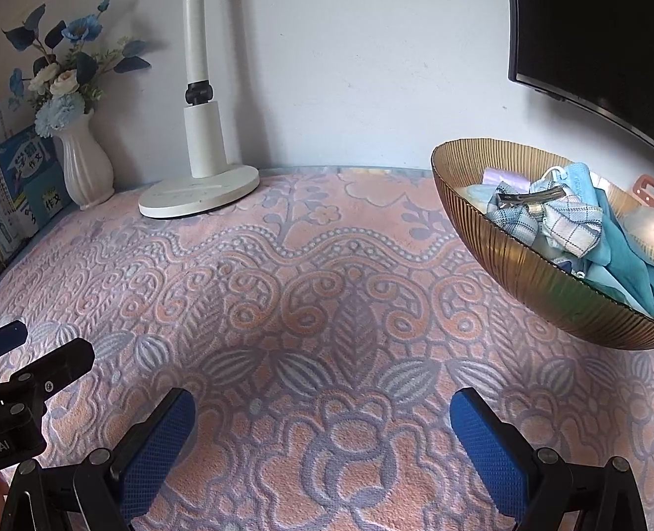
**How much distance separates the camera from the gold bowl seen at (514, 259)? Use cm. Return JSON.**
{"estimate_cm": 13.3}

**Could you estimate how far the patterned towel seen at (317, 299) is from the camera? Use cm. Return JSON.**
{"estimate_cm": 20.0}

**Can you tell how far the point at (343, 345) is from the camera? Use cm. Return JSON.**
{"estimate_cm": 17.1}

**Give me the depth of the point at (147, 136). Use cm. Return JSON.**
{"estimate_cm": 41.5}

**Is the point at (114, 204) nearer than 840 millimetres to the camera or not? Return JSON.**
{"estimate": true}

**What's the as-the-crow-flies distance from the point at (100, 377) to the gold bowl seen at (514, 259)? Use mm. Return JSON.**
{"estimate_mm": 258}

